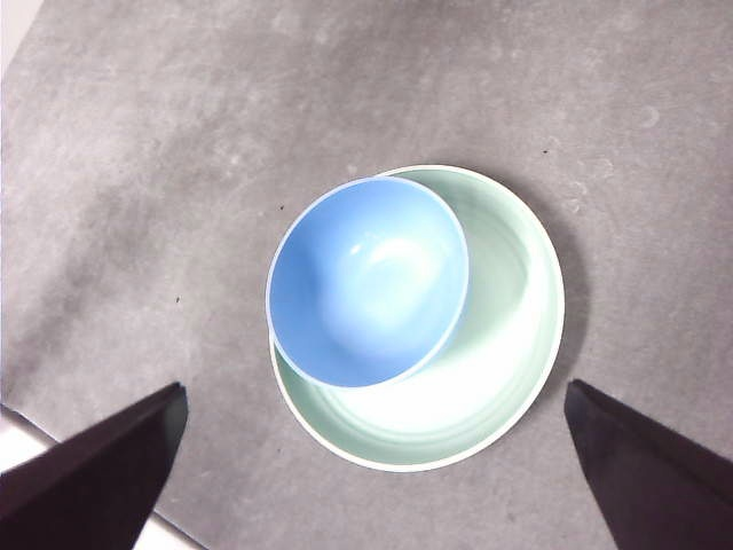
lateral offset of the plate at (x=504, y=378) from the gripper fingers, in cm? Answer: Right 7.7 centimeters
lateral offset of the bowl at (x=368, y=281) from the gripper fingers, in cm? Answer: Left 0.6 centimeters
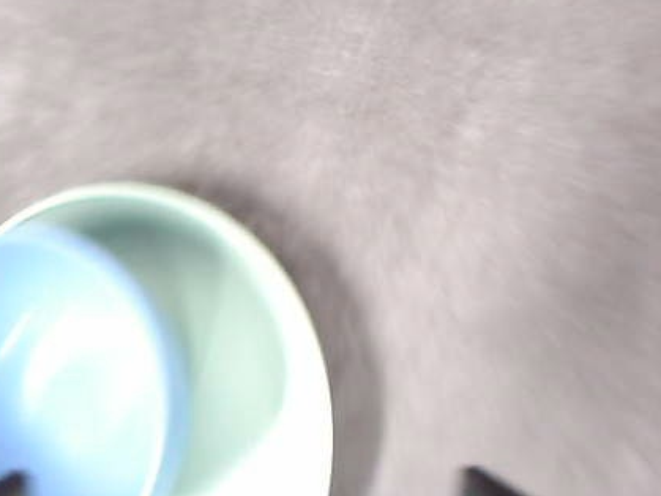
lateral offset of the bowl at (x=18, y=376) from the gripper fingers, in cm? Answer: Left 9.6 centimeters
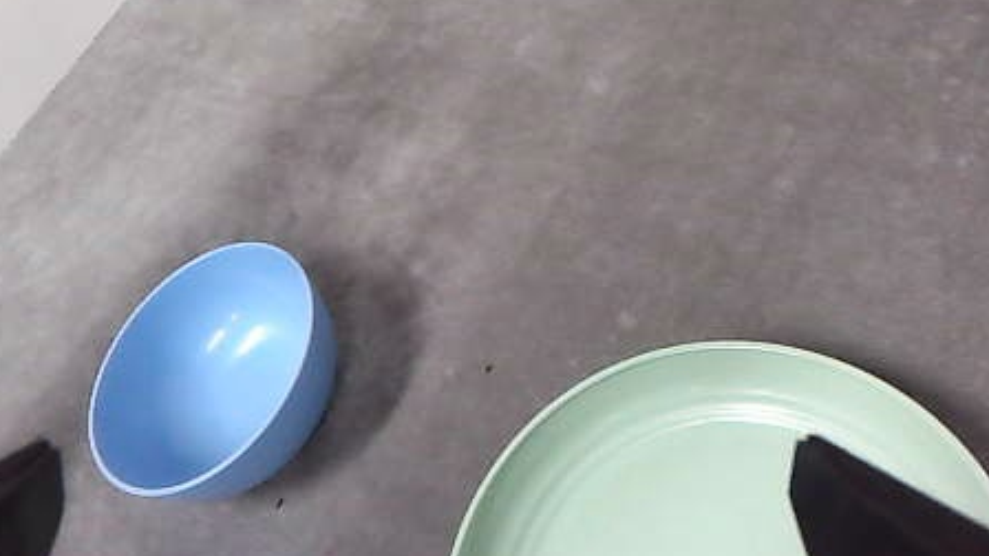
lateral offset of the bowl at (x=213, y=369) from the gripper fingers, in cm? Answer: Left 11.4 centimeters
